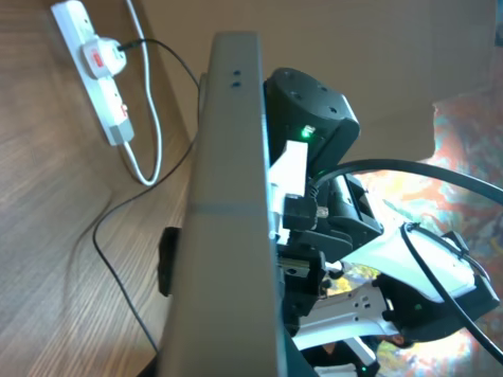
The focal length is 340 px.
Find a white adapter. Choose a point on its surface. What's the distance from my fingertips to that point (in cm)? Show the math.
Where the fingertips would meet: pixel (230, 308), depth: about 9.5 cm
White adapter: pixel (100, 60), depth: about 45.6 cm
Ahead = object depth - fingertip depth = 45.6 - 9.5 = 36.1 cm
Right of the fingertips: about -17.7 cm
Down from the fingertips: about -20.3 cm
Total distance = sqrt(ahead^2 + right^2 + down^2) = sqrt(36.1^2 + (-17.7)^2 + (-20.3)^2) = 45.0 cm
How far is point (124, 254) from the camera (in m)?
0.496
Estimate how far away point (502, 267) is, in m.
2.522
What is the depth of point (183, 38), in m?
0.846
